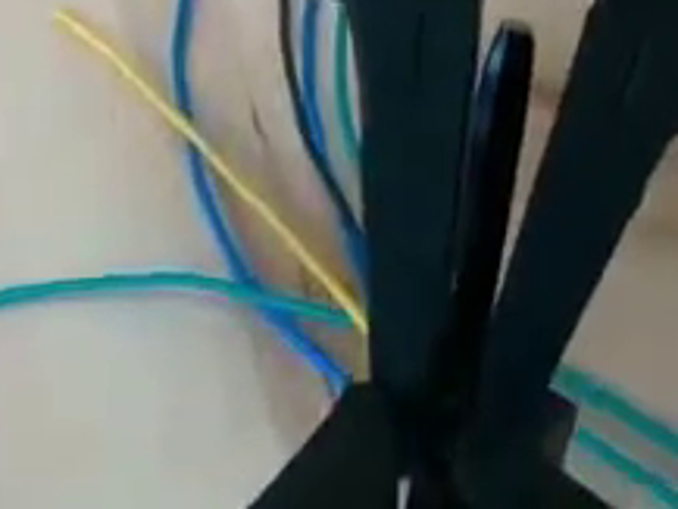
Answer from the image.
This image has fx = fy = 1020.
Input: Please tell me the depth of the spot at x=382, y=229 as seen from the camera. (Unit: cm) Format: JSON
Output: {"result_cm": 11.4}
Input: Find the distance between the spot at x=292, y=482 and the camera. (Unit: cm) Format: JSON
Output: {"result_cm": 8.1}
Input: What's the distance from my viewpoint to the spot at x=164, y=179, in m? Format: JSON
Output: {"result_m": 0.228}
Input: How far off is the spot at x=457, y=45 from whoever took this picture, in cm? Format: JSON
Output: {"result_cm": 11.2}
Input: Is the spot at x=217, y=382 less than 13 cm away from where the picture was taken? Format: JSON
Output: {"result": false}
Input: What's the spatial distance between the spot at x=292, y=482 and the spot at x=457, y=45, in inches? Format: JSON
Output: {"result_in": 2.1}
